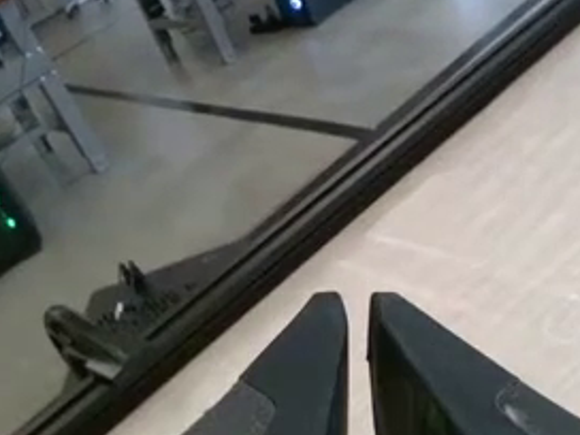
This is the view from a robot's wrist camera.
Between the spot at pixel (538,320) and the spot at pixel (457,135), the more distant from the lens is the spot at pixel (457,135).
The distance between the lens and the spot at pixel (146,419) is 31.8 cm.
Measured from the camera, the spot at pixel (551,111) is 42.9 cm away.
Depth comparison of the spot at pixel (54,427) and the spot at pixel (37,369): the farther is the spot at pixel (37,369).
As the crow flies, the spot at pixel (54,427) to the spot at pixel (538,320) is 21.5 cm.
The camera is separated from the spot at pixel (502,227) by 35.0 cm.
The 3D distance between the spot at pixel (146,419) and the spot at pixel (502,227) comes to 19.7 cm.
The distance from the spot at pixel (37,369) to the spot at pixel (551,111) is 158.9 cm.
